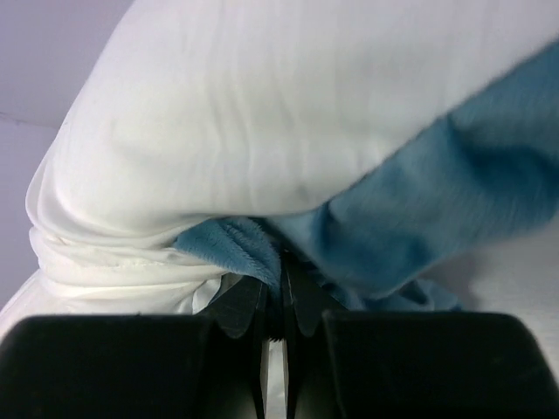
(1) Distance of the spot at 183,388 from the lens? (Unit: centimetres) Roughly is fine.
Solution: The spot at 183,388 sits about 3 centimetres away.
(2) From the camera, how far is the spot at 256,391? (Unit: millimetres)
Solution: About 76 millimetres.
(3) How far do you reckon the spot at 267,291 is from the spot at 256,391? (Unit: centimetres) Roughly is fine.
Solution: 3 centimetres or so.
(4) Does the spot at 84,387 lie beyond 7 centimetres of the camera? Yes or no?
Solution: No.
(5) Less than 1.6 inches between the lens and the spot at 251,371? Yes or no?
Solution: No.
